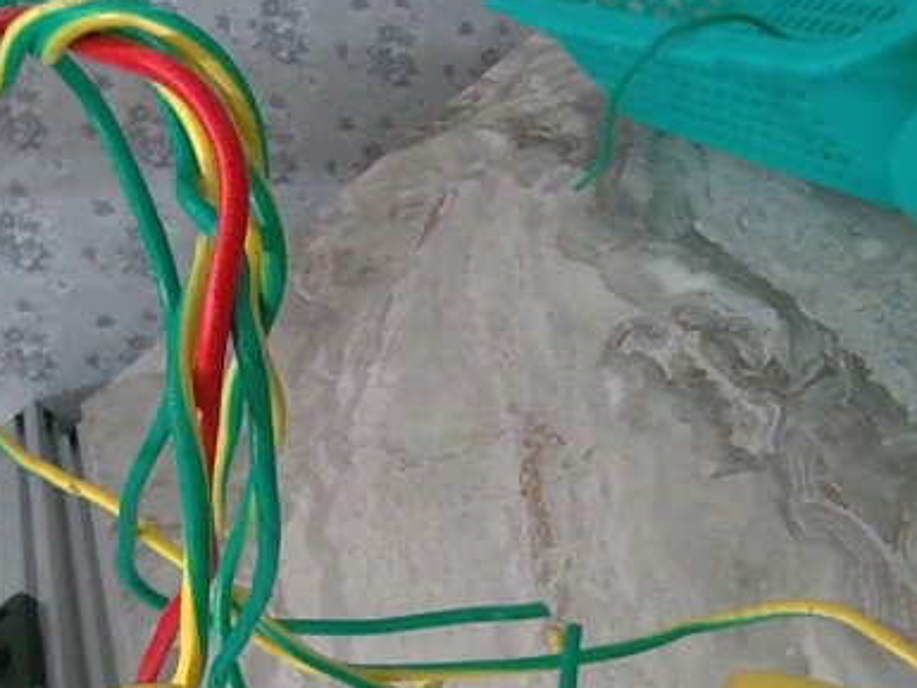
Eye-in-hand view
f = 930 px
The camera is 27.6 centimeters above the work surface.
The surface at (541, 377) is 0.0 centimeters above the work surface.
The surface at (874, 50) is 10.5 centimeters above the work surface.
